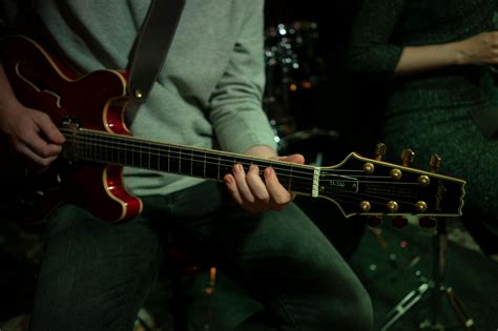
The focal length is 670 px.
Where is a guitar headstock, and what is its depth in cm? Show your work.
Position in the image: (391, 188)
Opposite edges: (319, 181), (463, 194)
Span in pixels = sqrt((463 - 319)^2 + (194 - 181)^2) = 145 px
Actual span: about 20.3 cm
Distance = focal length * actual span / span in pixels = 670 * 20.3 / 145 = 93.8 cm
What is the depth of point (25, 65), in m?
1.26
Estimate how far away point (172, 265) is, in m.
1.22
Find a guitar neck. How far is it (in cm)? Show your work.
Position in the image: (179, 158)
Opposite edges: (67, 143), (315, 179)
Span in pixels = sqrt((315 - 67)^2 + (179 - 143)^2) = 251 px
Actual span: about 41.2 cm
Distance = focal length * actual span / span in pixels = 670 * 41.2 / 251 = 110.0 cm
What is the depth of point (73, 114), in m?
1.20
